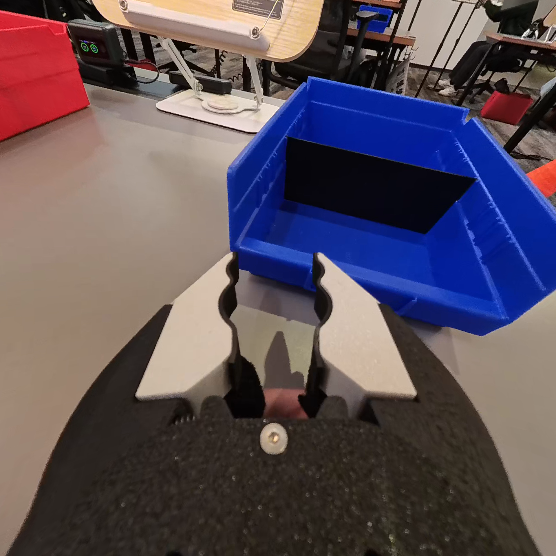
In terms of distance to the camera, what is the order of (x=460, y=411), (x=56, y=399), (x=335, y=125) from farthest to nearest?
(x=335, y=125)
(x=56, y=399)
(x=460, y=411)

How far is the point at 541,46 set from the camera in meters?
2.41

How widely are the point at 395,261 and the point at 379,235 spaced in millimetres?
41

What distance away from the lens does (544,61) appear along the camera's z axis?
2.65 meters

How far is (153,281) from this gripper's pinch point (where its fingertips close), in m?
0.13

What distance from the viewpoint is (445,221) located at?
0.26 meters

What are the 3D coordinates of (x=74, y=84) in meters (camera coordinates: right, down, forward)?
(-0.337, -0.321, 0.386)

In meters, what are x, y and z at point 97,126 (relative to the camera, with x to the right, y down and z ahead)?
(-0.295, -0.248, 0.382)

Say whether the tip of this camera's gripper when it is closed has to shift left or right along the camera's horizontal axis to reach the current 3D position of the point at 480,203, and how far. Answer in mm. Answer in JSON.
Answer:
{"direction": "right", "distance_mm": 188}

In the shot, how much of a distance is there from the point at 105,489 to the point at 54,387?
0.522 feet

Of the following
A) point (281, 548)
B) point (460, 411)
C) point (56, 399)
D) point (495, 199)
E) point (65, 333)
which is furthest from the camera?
point (495, 199)

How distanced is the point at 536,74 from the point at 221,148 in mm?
5964

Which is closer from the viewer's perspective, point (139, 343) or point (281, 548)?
point (281, 548)

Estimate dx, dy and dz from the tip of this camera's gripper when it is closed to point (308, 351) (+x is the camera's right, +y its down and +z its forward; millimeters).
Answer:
(25, 73, 32)

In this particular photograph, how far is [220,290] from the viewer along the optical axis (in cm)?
10.0

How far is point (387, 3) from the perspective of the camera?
187.6 cm

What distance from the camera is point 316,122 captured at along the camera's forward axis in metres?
0.34

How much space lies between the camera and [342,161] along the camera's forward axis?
0.25 meters

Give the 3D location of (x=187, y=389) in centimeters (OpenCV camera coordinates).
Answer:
(-2.4, 3.0, 6.3)

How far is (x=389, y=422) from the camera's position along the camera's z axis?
0.183 ft

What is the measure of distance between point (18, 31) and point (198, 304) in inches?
19.46

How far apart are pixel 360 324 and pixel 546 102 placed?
300.1cm

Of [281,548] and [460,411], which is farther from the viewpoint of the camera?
[460,411]

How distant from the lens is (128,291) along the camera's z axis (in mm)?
200

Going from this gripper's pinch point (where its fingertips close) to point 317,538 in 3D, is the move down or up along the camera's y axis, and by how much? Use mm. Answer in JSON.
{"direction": "down", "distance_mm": 57}

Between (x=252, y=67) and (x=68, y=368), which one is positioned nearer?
(x=68, y=368)

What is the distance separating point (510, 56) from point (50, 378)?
15.777ft
